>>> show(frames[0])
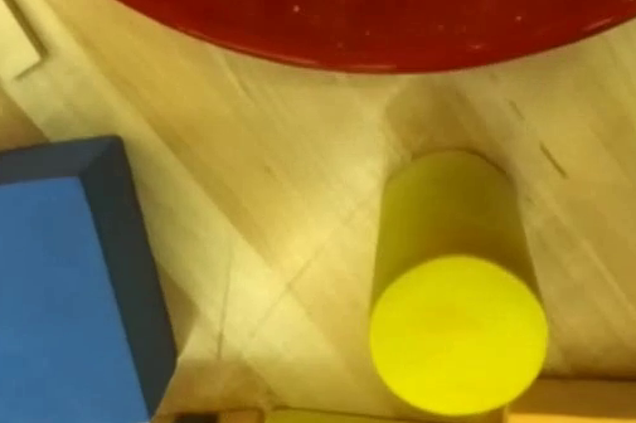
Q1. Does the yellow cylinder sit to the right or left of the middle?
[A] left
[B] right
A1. [B] right

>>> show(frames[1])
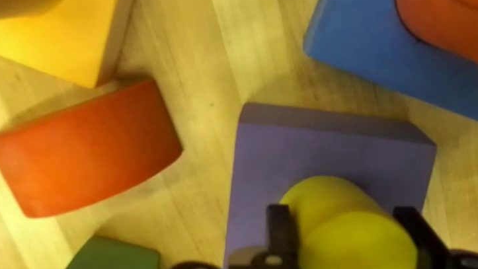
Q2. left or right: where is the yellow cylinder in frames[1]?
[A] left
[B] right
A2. [B] right

